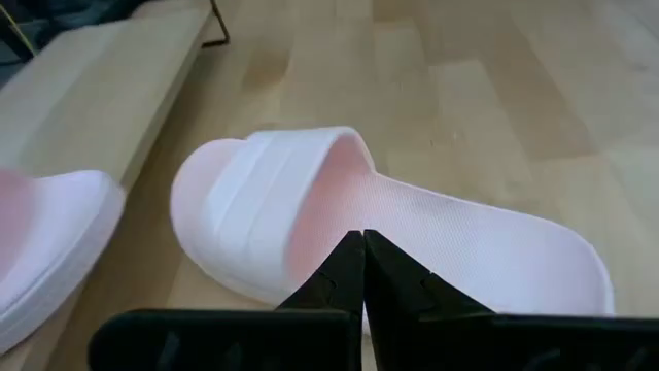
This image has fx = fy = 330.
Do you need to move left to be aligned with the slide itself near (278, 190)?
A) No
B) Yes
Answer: B
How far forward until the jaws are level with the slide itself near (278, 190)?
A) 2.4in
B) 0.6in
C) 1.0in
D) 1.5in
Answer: A
